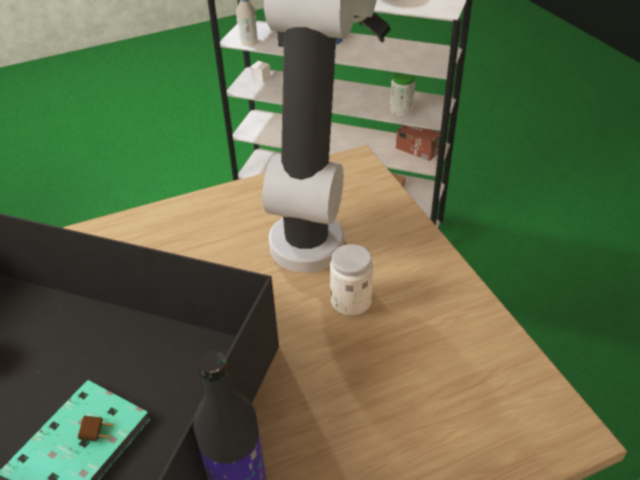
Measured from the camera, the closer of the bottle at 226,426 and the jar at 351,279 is the bottle.
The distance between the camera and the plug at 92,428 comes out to 96.5 cm.
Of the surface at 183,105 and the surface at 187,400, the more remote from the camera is the surface at 183,105.
